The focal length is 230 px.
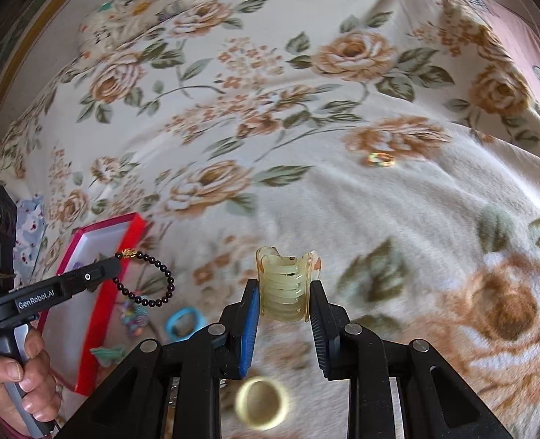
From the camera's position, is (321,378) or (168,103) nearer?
(321,378)

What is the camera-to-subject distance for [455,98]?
0.888ft

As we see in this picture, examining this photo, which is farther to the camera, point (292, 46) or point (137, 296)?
point (292, 46)

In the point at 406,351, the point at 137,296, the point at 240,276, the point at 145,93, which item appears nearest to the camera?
the point at 406,351

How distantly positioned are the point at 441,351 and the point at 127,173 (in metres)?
0.649

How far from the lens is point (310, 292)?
0.346 feet

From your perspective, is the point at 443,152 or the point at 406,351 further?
the point at 443,152

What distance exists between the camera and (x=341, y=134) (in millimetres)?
295

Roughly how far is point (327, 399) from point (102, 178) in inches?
26.24

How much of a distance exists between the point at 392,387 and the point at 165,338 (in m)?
0.191

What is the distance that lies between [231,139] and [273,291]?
0.339m

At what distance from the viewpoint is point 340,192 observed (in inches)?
8.63

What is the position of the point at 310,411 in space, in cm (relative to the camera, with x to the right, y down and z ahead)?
(2.3, 11.7, 10.1)

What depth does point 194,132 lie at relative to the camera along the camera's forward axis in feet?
1.521

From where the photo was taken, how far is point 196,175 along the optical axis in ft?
1.132

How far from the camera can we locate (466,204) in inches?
5.94

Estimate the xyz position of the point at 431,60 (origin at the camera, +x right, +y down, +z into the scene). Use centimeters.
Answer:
(31.8, -32.7, 28.7)

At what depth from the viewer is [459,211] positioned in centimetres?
15.1

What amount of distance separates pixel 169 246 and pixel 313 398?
231 mm

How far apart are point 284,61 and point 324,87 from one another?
4.17 inches

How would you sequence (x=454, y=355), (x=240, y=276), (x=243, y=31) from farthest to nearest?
(x=243, y=31), (x=240, y=276), (x=454, y=355)

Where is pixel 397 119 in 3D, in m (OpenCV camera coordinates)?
(0.191, -0.155, 0.286)

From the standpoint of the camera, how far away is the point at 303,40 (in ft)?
1.256
